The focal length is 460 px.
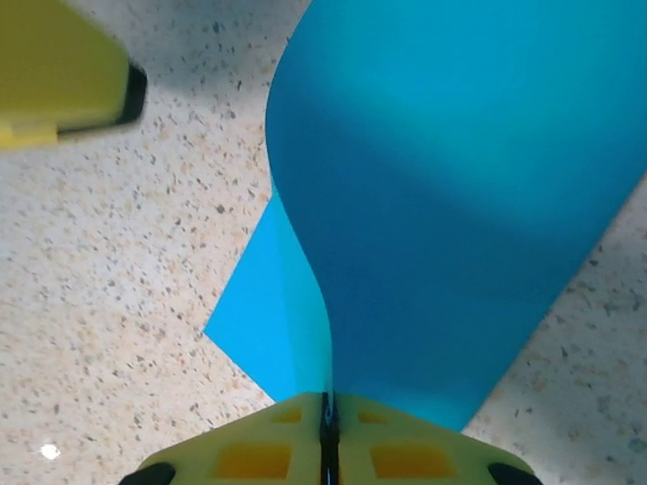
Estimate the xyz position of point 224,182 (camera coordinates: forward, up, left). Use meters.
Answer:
(0.176, 0.023, 0.038)

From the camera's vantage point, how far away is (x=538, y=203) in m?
0.12

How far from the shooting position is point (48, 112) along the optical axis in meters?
0.08

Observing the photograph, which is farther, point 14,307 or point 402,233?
point 14,307

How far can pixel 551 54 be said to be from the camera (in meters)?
0.12

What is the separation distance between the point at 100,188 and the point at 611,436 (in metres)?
0.22

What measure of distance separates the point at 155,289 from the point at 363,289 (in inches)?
3.86

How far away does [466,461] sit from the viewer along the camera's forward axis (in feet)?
0.20

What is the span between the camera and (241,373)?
16.5 cm

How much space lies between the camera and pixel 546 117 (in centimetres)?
11.8

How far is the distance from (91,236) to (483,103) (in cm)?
18.2

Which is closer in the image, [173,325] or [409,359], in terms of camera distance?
[409,359]

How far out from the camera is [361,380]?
0.14 meters

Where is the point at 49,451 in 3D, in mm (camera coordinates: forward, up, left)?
(220, -102, 134)

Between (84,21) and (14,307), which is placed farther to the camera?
(14,307)

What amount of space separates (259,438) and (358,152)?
0.10m

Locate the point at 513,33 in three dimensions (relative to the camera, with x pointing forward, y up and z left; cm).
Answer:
(12.3, 5.7, -5.1)

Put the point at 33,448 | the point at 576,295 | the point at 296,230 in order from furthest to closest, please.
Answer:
the point at 33,448 → the point at 296,230 → the point at 576,295

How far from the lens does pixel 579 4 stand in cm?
11.6

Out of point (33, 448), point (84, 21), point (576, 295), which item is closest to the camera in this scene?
point (84, 21)

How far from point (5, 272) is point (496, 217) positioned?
0.853 feet

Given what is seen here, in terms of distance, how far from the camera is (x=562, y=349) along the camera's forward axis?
0.380 feet
